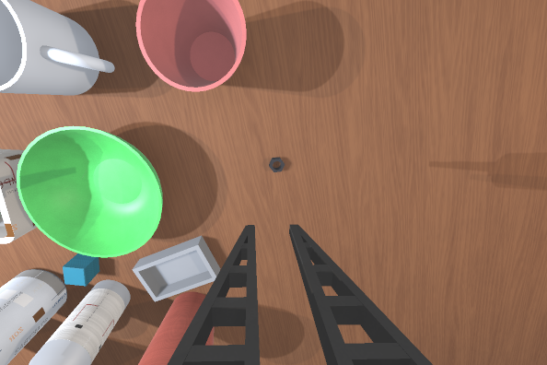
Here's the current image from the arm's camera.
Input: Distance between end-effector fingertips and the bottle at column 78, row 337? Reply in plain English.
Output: Distance from the fingertips to the bottle at column 78, row 337: 11.4 inches.
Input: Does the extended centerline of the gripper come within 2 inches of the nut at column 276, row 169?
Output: yes
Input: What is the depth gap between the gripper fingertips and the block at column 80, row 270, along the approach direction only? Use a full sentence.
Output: The gripper's remaining advance to be level with the block at column 80, row 270 is 5.4 inches.
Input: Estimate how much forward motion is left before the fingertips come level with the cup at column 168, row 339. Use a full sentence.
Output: To be level with the cup at column 168, row 339, the gripper must still advance 3.6 inches.
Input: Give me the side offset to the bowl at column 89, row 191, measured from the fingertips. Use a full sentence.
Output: I need to move sideways to line up with the bowl at column 89, row 191, and the move is 8.2 inches left.
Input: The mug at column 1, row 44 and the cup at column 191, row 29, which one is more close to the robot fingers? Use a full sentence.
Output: When the mug at column 1, row 44 and the cup at column 191, row 29 are compared by distance to the fingertips, the closer is the cup.
